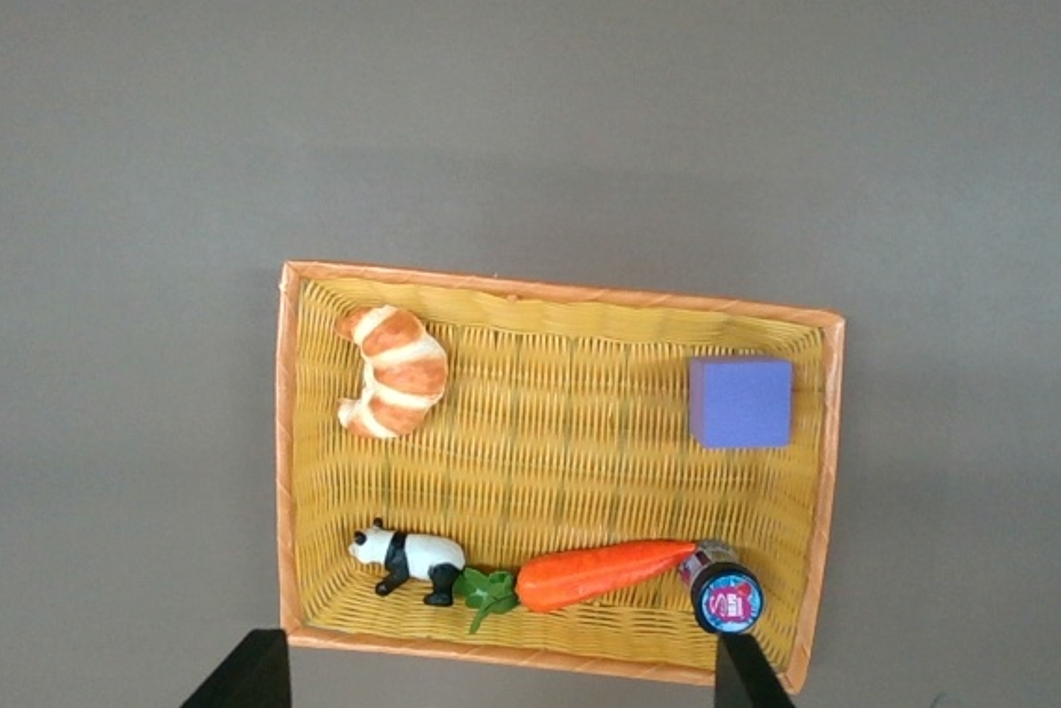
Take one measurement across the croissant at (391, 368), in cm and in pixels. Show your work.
Physical size ≈ 9.5 cm
Edges: (389, 307), (395, 435)
Apparent size = √((395 - 389)² + (435 - 307)²) = 128 px
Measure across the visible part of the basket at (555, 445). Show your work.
Physical size ≈ 39.8 cm
Edges: (276, 450), (831, 503)
Apparent size = √((831 - 276)² + (503 - 450)²) = 558 px
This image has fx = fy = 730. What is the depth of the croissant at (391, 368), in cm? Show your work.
Depth = focal length × physical size / apparent size = 730 × 9.5 / 128 = 54.2 cm
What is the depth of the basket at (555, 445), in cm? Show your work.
Depth = focal length × physical size / apparent size = 730 × 39.8 / 558 = 52.1 cm
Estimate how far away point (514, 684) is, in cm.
60.7
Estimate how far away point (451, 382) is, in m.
0.568
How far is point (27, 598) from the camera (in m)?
0.603
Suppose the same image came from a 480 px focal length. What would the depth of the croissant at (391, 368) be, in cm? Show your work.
Depth = focal length × physical size / apparent size = 480 × 9.5 / 128 = 35.6 cm
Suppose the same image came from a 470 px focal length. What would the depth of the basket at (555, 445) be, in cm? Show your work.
Depth = focal length × physical size / apparent size = 470 × 39.8 / 558 = 33.5 cm
